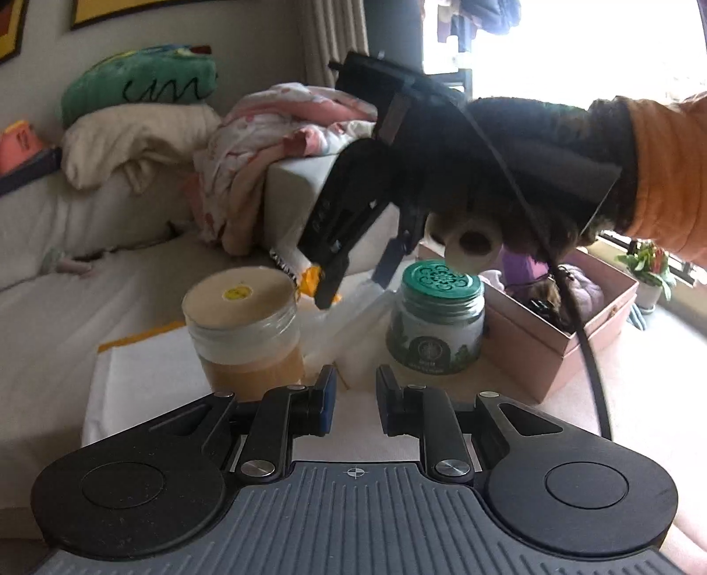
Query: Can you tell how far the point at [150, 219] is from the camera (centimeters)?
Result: 75.7
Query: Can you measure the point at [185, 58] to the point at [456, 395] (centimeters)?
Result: 98.0
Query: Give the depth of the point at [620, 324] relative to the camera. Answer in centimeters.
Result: 28.4
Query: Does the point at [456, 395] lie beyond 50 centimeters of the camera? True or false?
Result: False.
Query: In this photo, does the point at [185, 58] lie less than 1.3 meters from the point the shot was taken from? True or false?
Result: True.
